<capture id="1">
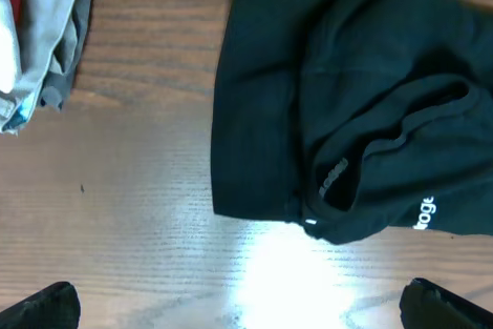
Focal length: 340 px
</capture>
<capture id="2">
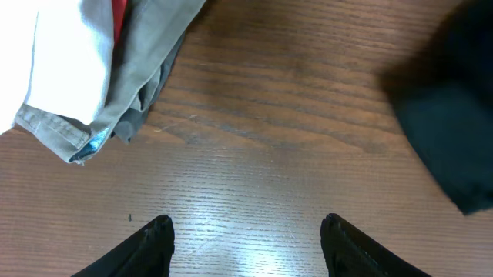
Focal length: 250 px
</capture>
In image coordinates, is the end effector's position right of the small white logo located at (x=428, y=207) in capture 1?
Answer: no
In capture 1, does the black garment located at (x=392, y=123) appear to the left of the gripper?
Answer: no
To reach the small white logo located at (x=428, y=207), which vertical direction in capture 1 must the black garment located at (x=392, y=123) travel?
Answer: down
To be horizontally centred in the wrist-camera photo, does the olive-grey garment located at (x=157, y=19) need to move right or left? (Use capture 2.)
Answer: right
